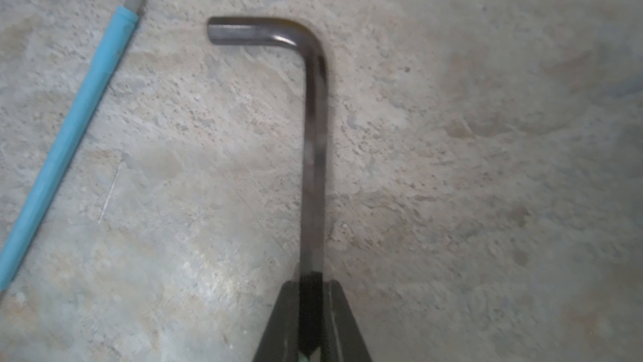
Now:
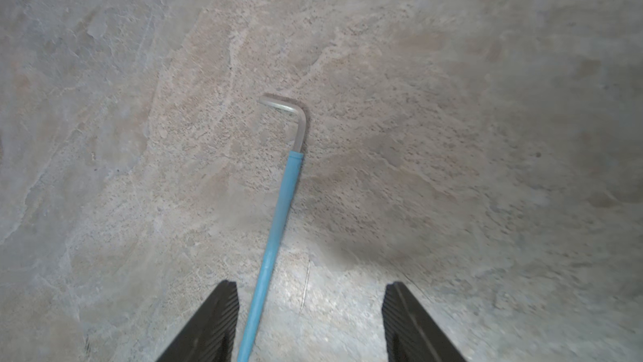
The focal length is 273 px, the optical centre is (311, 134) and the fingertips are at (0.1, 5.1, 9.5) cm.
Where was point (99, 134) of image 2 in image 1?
out of view
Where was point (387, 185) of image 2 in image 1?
[237, 78]
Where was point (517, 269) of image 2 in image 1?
[361, 196]
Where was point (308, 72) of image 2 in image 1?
out of view
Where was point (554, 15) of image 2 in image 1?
out of view
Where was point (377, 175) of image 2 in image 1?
[227, 64]
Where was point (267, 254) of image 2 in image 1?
[57, 144]
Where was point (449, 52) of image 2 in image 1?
out of view
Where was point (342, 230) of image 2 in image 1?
[171, 126]
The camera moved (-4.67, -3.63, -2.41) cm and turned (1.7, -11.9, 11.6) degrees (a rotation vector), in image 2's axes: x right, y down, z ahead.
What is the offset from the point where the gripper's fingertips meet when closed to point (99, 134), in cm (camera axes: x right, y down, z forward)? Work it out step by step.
In image 1: out of view, so can't triangulate
Estimated depth ≈ 18.7 cm
Right of the camera = (x - centre x) * depth / focal length = (99 - 311) * 18.7 / 273 = -14.5 cm
Down from the camera = (y - centre y) * depth / focal length = (134 - 134) * 18.7 / 273 = 0.0 cm
From the fingertips = (right, down, depth) - fingertips = (-14.5, 0.0, 18.7) - (0.1, 5.1, 9.5) = (-14.6, -5.1, 9.2) cm
If I closed now, would that point be between the fingertips? no
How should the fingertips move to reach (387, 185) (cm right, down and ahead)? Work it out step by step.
In image 1: (237, 78)
Lens distortion: small
Without the rotation = (237, 78) rotated by (-1.7, 11.9, -11.6) degrees = (287, 98)
Shift in x = 287 - 387 = -100 px
Pixels from centre = 287 - 311 = -24 px
Depth = (focal length * move right - pixels from centre * move ahead) / shift = (273 * (-4.67) - (-24) * (-2.41)) / (-100) = (-1274.91 - 57.84) / (-100) = -1332.75 / (-100) = 13.3 cm
Right of the camera ≈ 3.7 cm
Down from the camera ≈ 2.3 cm
From the fingertips = (right, down, depth) - fingertips = (3.7, 2.3, 13.3) - (0.1, 5.1, 9.5) = (3.6, -2.8, 3.8) cm
If I closed now, would that point be between the fingertips? no
